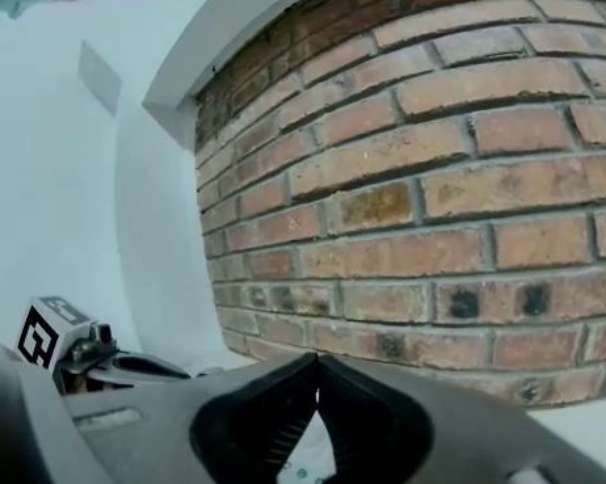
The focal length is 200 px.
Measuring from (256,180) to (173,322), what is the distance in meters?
0.37

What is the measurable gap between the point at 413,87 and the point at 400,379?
11.22 inches

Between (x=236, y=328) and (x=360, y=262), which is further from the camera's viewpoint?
(x=236, y=328)

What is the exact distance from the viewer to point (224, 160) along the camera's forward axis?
406mm

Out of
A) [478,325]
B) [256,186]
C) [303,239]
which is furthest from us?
[256,186]

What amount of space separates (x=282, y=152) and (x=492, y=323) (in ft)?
1.19

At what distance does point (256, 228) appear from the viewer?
35.3 centimetres

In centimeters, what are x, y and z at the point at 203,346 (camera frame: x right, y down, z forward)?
(-25.6, 26.2, 43.8)

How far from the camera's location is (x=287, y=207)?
12.06 inches

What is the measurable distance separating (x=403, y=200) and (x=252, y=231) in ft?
0.84

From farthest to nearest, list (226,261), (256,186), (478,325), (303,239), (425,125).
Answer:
(226,261) > (256,186) > (303,239) > (425,125) > (478,325)

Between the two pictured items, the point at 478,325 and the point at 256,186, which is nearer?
the point at 478,325

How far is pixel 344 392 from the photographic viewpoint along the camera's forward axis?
72 millimetres

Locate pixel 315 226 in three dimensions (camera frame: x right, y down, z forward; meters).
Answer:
(0.017, -0.022, 0.278)

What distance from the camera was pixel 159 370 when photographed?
17.4 centimetres

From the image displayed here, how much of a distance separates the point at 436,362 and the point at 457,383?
1.65 inches

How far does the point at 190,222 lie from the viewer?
472mm

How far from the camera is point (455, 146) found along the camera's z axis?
168 mm

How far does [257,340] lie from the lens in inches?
15.00

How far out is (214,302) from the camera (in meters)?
0.48

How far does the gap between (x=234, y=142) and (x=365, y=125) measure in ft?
0.91

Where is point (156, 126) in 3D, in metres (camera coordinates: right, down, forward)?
(-0.383, -0.308, 0.425)
